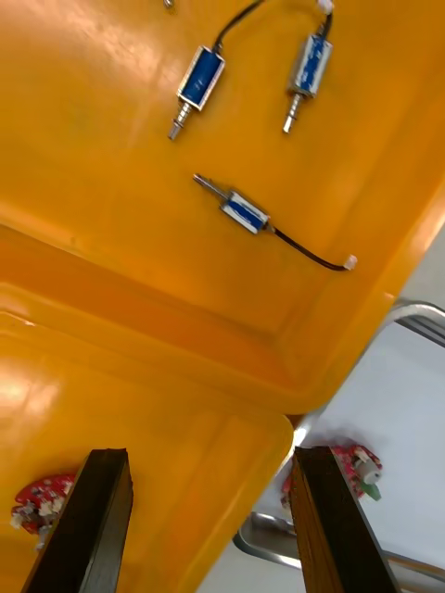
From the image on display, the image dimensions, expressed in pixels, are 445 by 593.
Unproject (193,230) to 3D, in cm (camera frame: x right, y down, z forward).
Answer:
(-1.4, -3.8, 24.6)

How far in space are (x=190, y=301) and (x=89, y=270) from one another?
0.072 meters

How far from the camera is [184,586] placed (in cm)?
26.6

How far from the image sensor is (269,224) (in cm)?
24.2

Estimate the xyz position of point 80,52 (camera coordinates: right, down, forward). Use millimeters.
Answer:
(-76, -135, 206)

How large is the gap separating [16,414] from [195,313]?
0.526 feet

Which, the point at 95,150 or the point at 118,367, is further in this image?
the point at 95,150

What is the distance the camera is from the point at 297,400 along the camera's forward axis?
8.58 inches

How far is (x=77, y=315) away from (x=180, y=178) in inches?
4.25

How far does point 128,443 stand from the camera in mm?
296

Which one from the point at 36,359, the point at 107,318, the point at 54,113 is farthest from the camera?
the point at 36,359

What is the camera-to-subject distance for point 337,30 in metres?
0.215

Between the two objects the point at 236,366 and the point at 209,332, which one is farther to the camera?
the point at 209,332

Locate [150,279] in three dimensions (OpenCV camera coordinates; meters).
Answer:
(-0.044, -0.006, 0.253)

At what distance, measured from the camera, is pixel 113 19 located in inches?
7.97

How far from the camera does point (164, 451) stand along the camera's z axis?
303 millimetres

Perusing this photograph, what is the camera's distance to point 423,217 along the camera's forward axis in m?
0.190

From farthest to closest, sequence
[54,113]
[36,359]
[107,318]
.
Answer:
[36,359], [54,113], [107,318]

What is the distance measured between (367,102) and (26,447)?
352 millimetres

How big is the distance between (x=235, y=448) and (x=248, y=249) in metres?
0.146

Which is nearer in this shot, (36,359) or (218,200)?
(218,200)

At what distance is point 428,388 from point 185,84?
300 mm

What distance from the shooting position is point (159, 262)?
0.250m
